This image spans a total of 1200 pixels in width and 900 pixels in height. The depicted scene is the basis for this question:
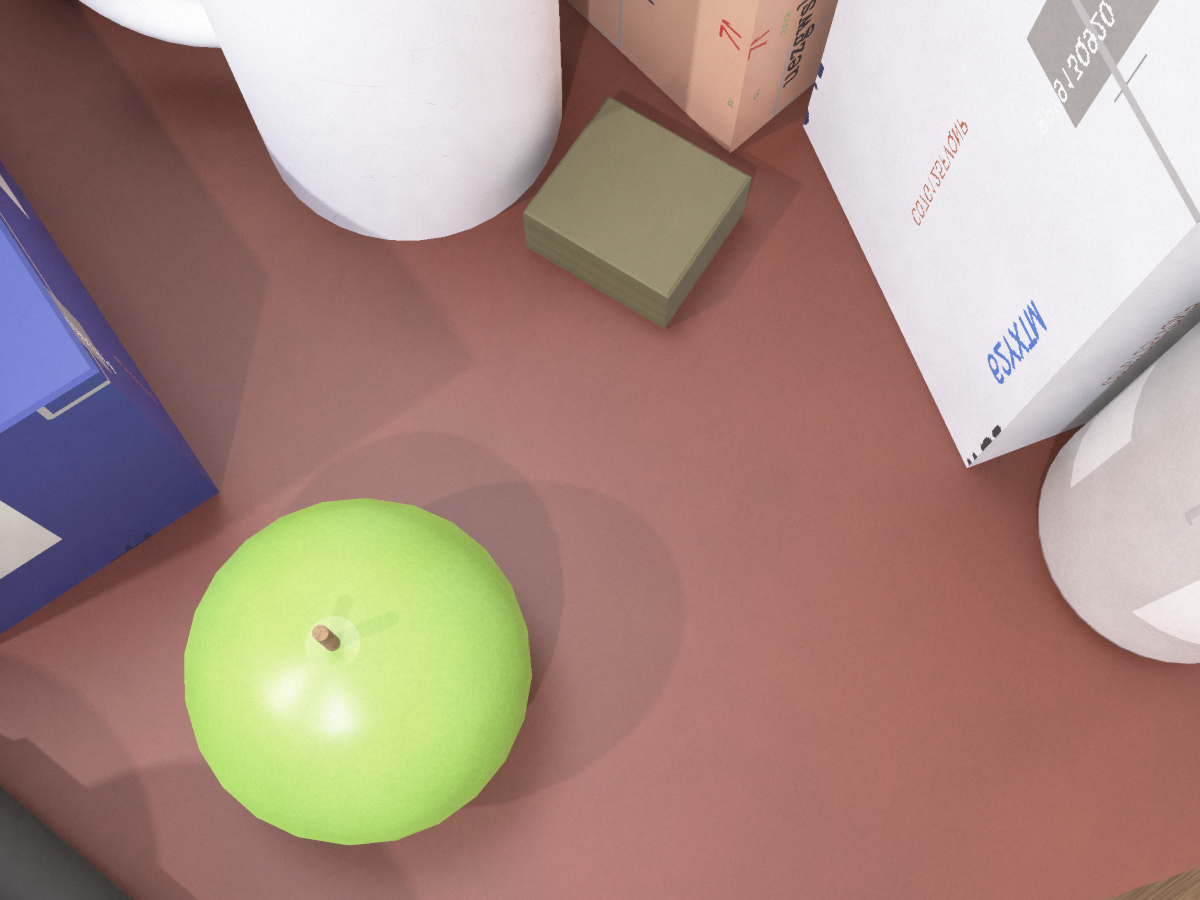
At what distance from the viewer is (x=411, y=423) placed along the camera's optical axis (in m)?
0.28

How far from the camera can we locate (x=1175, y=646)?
25.0cm

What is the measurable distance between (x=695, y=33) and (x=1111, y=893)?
18.5 cm

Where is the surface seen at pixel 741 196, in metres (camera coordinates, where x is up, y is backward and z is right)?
(0.053, -0.281, 0.029)

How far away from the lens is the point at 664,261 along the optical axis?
10.76 inches

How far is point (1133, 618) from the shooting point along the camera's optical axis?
248 millimetres

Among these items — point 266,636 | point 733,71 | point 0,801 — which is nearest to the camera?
point 266,636

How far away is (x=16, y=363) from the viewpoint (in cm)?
20.8

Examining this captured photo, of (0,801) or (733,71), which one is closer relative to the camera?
(0,801)

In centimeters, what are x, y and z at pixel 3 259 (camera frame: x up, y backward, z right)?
(3.0, -21.3, -9.4)

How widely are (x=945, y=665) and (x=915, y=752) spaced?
1.8 cm

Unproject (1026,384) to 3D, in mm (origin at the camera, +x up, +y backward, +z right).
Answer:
(11, -237, 75)

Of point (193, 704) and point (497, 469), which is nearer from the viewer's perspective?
point (193, 704)

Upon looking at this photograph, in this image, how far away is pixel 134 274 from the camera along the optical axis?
29.1 cm

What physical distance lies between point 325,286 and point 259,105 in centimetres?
4.4

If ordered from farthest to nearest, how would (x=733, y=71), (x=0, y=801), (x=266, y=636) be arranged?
(x=733, y=71) > (x=0, y=801) > (x=266, y=636)

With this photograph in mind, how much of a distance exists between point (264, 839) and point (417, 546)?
7.4 centimetres

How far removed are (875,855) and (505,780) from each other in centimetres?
7.2

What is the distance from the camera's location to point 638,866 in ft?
0.84

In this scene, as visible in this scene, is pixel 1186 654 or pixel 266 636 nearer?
pixel 266 636

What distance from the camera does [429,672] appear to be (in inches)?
8.44

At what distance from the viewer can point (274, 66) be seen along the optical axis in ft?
0.77

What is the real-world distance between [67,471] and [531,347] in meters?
0.10
